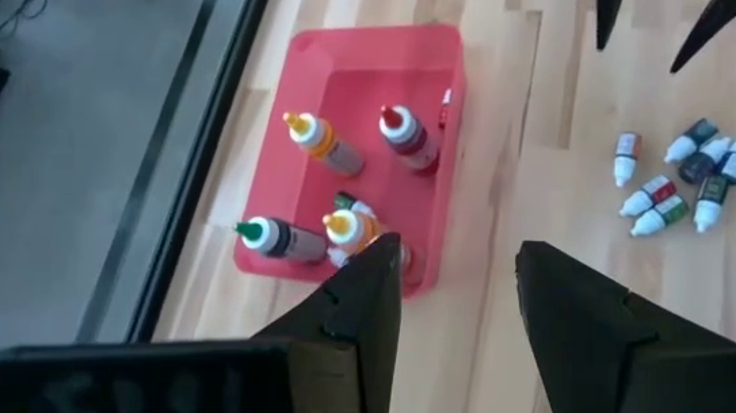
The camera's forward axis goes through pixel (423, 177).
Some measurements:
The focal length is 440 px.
### Determine where the yellow-orange dropper bottle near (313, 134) lies with respect to the gripper's fingertips, reporting x, y, z in mm with camera axes x right, y down, z forward.
(-106, -56, 272)

